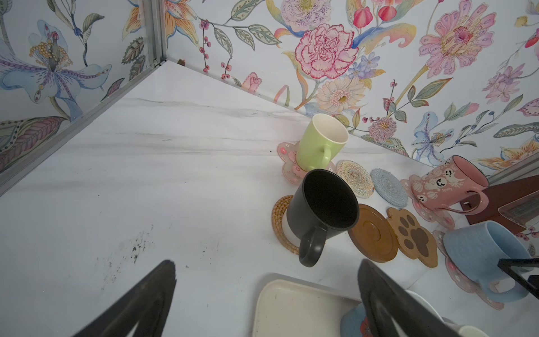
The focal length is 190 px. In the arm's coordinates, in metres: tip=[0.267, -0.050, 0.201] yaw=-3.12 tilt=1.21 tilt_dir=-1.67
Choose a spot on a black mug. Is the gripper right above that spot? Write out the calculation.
Black mug: pixel (330, 202)
Going straight down, the gripper lands at: (216, 316)
Offset right in the image ~ 0.151 m
Offset up in the image ~ 0.135 m
Image right, in the arm's axes = (cos(yaw), sin(yaw)) = (cos(-3.12), sin(-3.12)) = (-1.000, -0.022)
Image up, in the arm's axes = (-sin(yaw), cos(yaw)) = (0.022, -1.000)
Move = offset right * image right + offset up * image up = 0.151 * (-1.000, -0.022) + 0.135 * (0.022, -1.000) = (-0.148, -0.138) m
New position = tip + move = (0.267, -0.050) + (-0.148, -0.138) = (0.119, -0.188) m
Length of the move = sqrt((-0.148)**2 + (-0.138)**2) = 0.202 m
Lined up (within 0.02 m)? 0.202 >= 0.02, so no
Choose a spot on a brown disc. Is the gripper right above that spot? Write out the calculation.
Brown disc: pixel (371, 234)
Going straight down, the gripper lands at: (216, 316)
Offset right in the image ~ 0.284 m
Offset up in the image ~ 0.126 m
Image right, in the arm's axes = (cos(yaw), sin(yaw)) = (cos(-3.12), sin(-3.12)) = (-1.000, -0.022)
Image up, in the arm's axes = (-sin(yaw), cos(yaw)) = (0.022, -1.000)
Move = offset right * image right + offset up * image up = 0.284 * (-1.000, -0.022) + 0.126 * (0.022, -1.000) = (-0.281, -0.132) m
New position = tip + move = (0.267, -0.050) + (-0.281, -0.132) = (-0.014, -0.182) m
Length of the move = sqrt((-0.281)**2 + (-0.132)**2) = 0.310 m
Lined up (within 0.02 m)? 0.310 >= 0.02, so no
